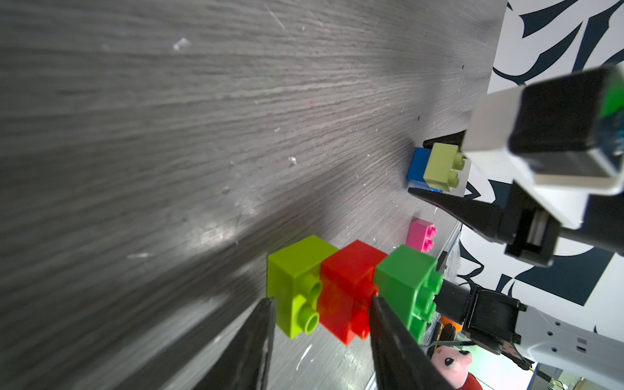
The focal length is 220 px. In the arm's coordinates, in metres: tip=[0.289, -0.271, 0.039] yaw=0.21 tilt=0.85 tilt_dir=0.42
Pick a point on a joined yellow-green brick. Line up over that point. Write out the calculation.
Joined yellow-green brick: at (297, 276)
Going straight down, the gripper lands at: (317, 310)
Error right in the picture ≈ -0.006 m
Error up in the picture ≈ 0.019 m
Picture right, in the arm's axes = (cos(yaw), sin(yaw)) = (cos(0.21), sin(0.21)) = (0.978, 0.208)
Picture up, in the arm's axes = (-sin(yaw), cos(yaw)) = (-0.208, 0.978)
Move = error right * picture right + error up * picture up = -0.006 * (0.978, 0.208) + 0.019 * (-0.208, 0.978) = (-0.010, 0.017) m
New position = tip + move = (0.289, -0.271) + (-0.010, 0.017) = (0.279, -0.254) m
Distance to move = sqrt((-0.010)^2 + 0.017^2) = 0.01972 m
Lined up before moving (within 0.02 m)? 0.01972 < 0.02, so yes
